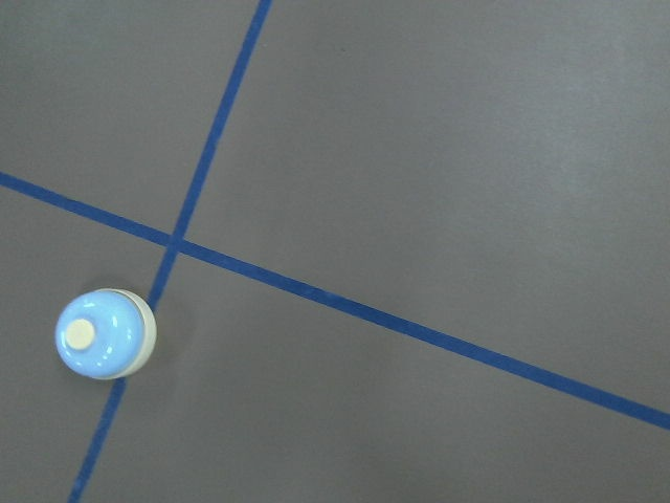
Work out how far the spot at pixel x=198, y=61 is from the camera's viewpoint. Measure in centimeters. 39.1 centimeters
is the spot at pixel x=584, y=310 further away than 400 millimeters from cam no
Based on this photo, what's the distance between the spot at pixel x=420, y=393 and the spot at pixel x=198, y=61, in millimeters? 309 millimeters
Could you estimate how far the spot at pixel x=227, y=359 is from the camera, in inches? 13.9 inches
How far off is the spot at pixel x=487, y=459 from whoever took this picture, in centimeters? 32.5 centimeters
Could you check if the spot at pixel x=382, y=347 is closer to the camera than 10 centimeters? no
